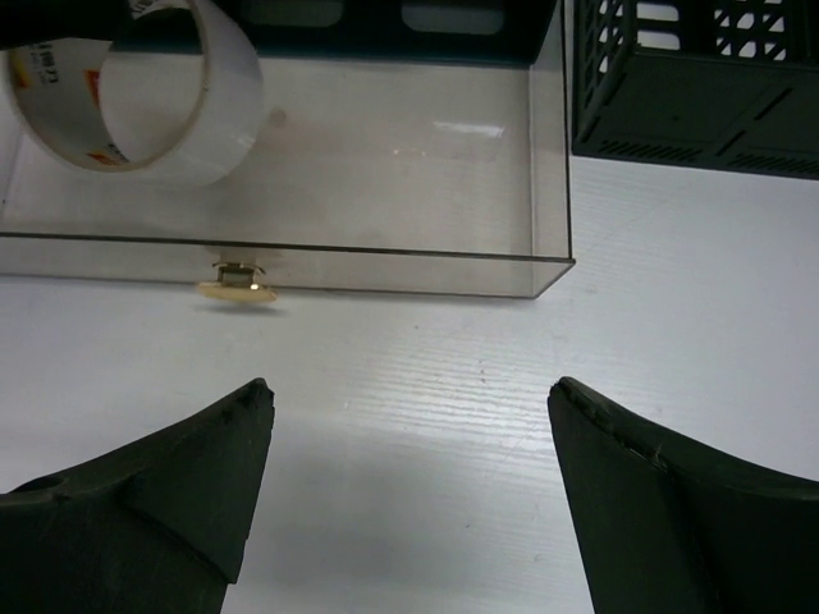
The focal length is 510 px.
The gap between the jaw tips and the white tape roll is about 216 mm.
